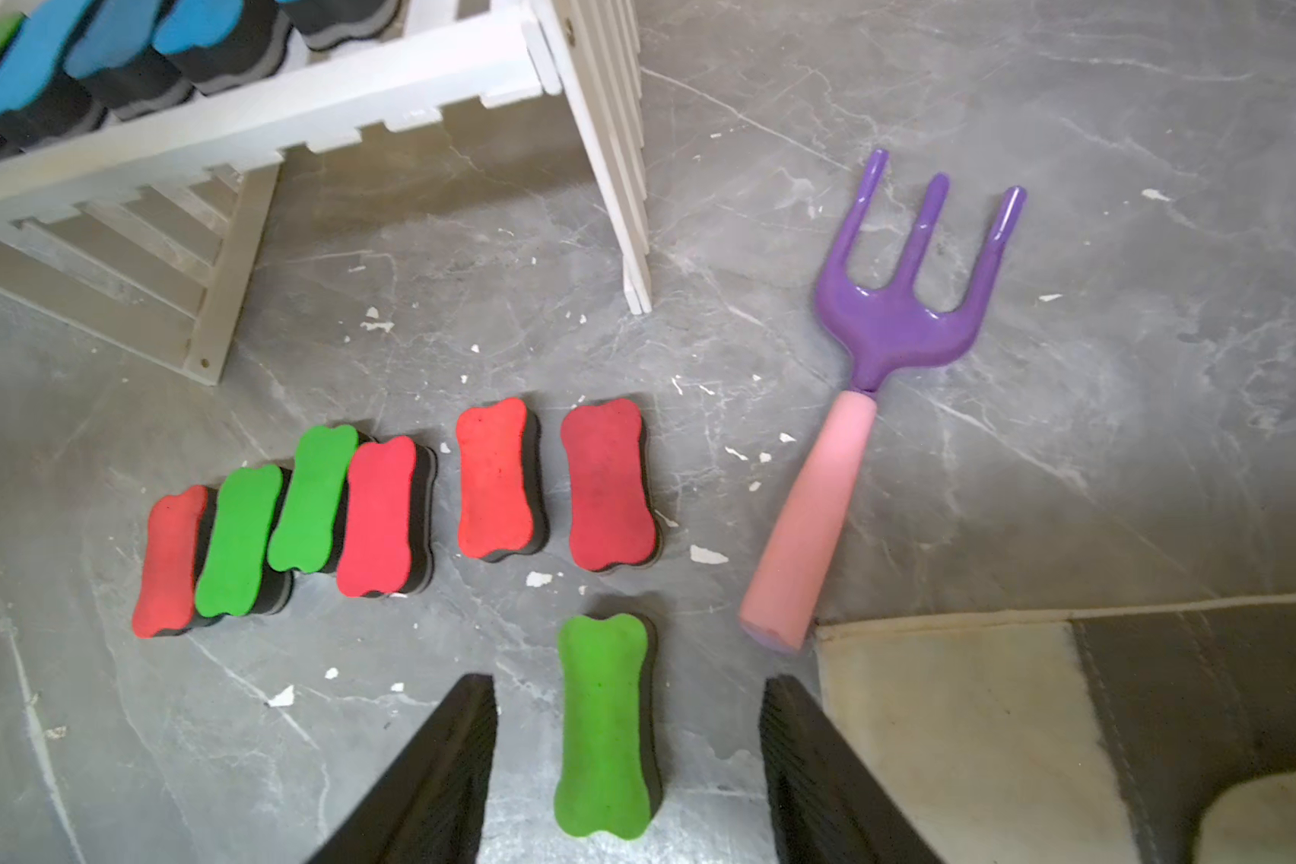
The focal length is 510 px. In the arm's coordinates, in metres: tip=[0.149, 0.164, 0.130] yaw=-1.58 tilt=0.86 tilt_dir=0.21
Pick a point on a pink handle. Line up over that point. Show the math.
Pink handle: at (812, 527)
Where the gripper would land: (695, 660)
Error right in the image ≈ 0.050 m
Error up in the image ≈ 0.046 m
Image right, in the arm's axes = (cos(yaw), sin(yaw)) = (cos(-1.58), sin(-1.58)) = (-0.009, -1.000)
Image up, in the arm's axes = (-sin(yaw), cos(yaw)) = (1.000, -0.009)
Move = error right * image right + error up * image up = 0.050 * (-0.009, -1.000) + 0.046 * (1.000, -0.009) = (0.046, -0.050) m
New position = tip + move = (0.149, 0.164) + (0.046, -0.050) = (0.195, 0.114) m
Length of the move = sqrt(0.046^2 + (-0.050)^2) = 0.068 m
Lined up before moving (within 0.02 m)? 0.068 >= 0.02, so no
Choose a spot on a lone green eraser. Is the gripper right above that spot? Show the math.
Lone green eraser: at (604, 725)
Where the gripper would land: (695, 660)
Error right in the image ≈ -0.033 m
Error up in the image ≈ -0.020 m
Image right, in the arm's axes = (cos(yaw), sin(yaw)) = (cos(-1.58), sin(-1.58)) = (-0.009, -1.000)
Image up, in the arm's axes = (-sin(yaw), cos(yaw)) = (1.000, -0.009)
Move = error right * image right + error up * image up = -0.033 * (-0.009, -1.000) + (-0.020) * (1.000, -0.009) = (-0.020, 0.033) m
New position = tip + move = (0.149, 0.164) + (-0.020, 0.033) = (0.129, 0.197) m
Length of the move = sqrt((-0.020)^2 + 0.033^2) = 0.039 m
Lined up (within 0.02 m)? 0.039 >= 0.02, so no
